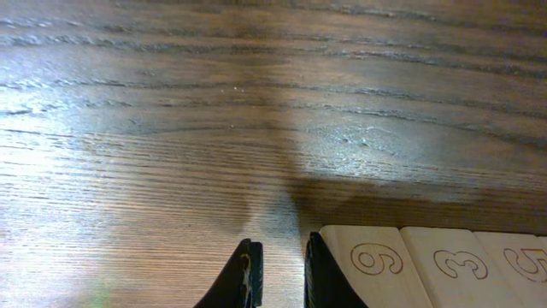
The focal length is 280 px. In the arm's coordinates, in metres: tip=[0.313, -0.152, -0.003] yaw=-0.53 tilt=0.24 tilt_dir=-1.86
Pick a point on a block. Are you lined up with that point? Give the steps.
Block: pixel (464, 281)
Where the gripper would land: (270, 233)
Offset right in the picture ~ 0.061 m
Offset up in the picture ~ 0.000 m
Picture right, in the arm's axes = (cos(yaw), sin(yaw)) = (cos(-0.53), sin(-0.53)) = (0.863, -0.506)
Picture up, in the arm's axes = (-sin(yaw), cos(yaw)) = (0.506, 0.863)
Move = offset right * picture right + offset up * picture up = 0.061 * (0.863, -0.506) + 0.000 * (0.506, 0.863) = (0.053, -0.031) m
Goal = tip + move = (0.313, -0.152) + (0.053, -0.031) = (0.366, -0.183) m
Length of the move = sqrt(0.053**2 + (-0.031)**2) = 0.061 m
Lined up (within 0.02 m)? 0.061 >= 0.02, so no
